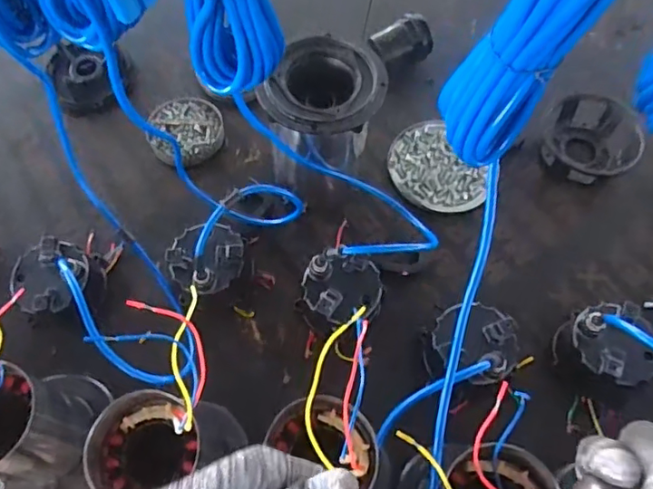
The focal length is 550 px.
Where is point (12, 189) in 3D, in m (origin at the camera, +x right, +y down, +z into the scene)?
(-0.435, -0.076, 0.742)

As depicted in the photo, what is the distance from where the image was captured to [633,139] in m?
0.774

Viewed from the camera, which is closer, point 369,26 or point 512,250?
point 512,250

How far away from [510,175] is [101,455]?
59.4 centimetres

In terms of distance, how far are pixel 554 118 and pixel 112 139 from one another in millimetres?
634

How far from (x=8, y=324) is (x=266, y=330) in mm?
294

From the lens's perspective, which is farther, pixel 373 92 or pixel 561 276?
pixel 561 276

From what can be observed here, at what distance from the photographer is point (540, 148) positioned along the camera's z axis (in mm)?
782

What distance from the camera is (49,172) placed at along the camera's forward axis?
29.45 inches

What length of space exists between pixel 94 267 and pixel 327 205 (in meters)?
0.305

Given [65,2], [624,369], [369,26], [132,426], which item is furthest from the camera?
[369,26]

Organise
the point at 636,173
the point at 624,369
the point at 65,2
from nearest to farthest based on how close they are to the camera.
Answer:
the point at 65,2
the point at 624,369
the point at 636,173

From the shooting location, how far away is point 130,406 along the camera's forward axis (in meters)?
0.478

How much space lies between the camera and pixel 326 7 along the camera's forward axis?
2.938ft

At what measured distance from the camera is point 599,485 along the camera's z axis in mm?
282

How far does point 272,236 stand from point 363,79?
23.2 centimetres

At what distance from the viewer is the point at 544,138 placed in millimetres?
782

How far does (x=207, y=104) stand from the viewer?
0.784 m

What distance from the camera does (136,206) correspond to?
74.0 cm

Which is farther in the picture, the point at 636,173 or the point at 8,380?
the point at 636,173

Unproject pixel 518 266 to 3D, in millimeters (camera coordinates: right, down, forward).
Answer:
(235, 27, 688)

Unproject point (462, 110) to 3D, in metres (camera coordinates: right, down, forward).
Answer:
(0.089, -0.089, 0.362)

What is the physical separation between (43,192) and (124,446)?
0.419 meters
